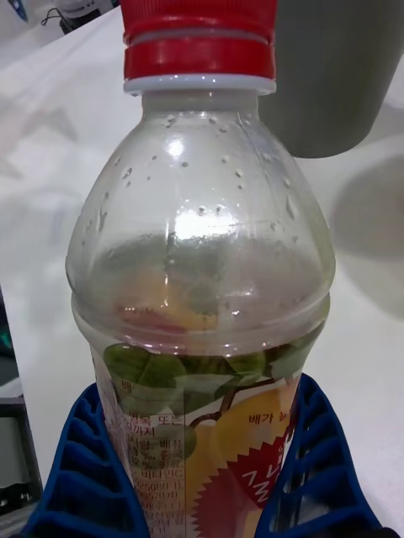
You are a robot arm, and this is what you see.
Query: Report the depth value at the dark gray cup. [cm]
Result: Around 30.9 cm.
